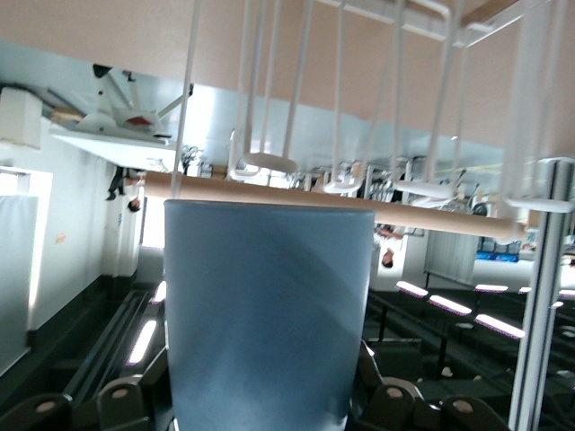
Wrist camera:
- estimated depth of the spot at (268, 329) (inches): 4.6
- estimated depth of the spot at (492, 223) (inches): 9.2
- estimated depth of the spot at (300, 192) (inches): 7.4
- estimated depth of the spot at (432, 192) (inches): 9.1
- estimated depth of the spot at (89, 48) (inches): 17.0
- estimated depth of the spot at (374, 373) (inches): 4.9
